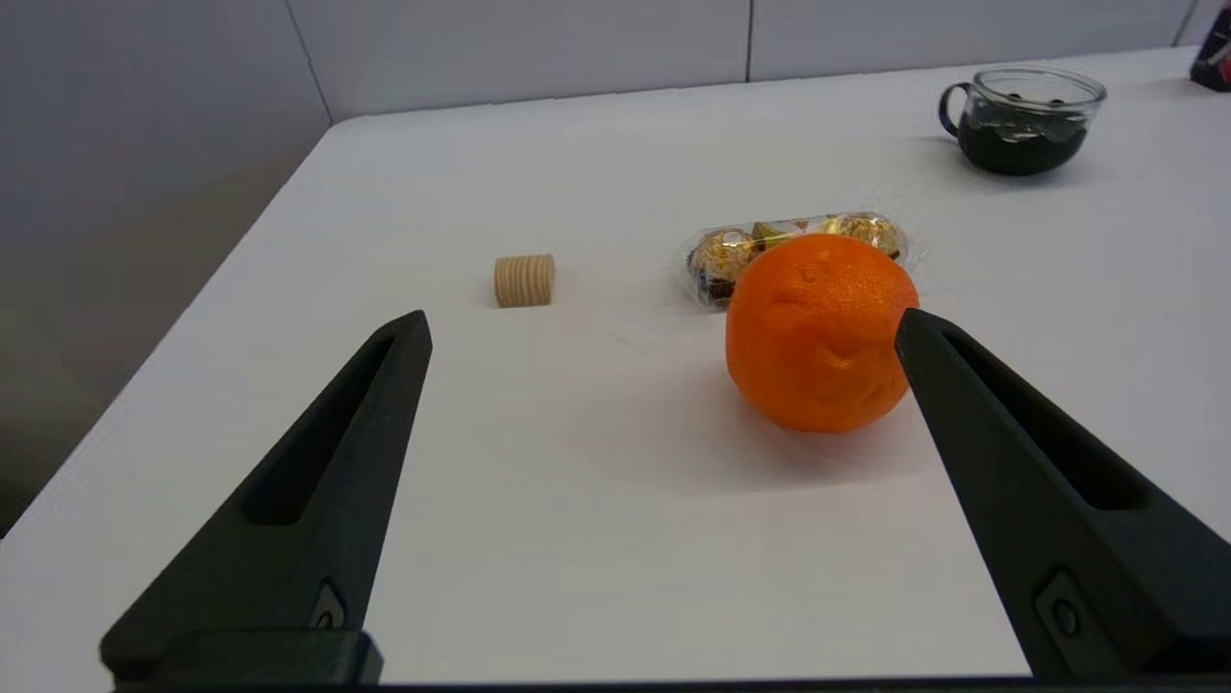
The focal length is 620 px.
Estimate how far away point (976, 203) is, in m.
0.39
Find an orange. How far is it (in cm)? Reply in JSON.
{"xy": [822, 299], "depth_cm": 21.6}
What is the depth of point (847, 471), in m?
0.25
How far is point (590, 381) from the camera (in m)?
0.30
